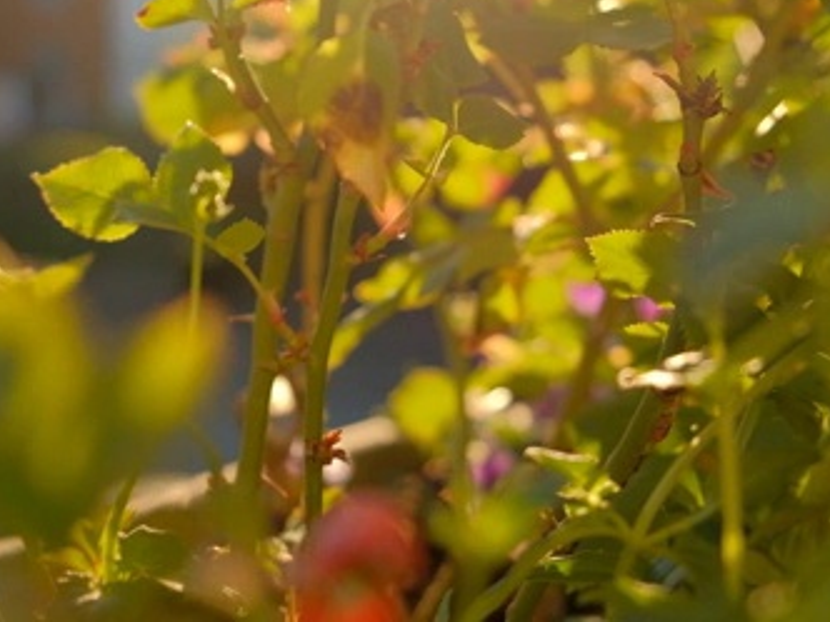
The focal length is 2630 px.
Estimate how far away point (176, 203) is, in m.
0.85
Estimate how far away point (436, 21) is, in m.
0.85
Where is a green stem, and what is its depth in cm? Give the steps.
Pixel: (268, 333)
Edges: (253, 530), (291, 163)
Span in the image = sqrt((291 - 253)**2 + (530 - 163)**2) = 369 px
True span ~ 12.0 cm
Distance = focal length * true span / span in the image = 2630 * 12.0 / 369 = 85.5 cm
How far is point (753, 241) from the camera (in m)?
0.83
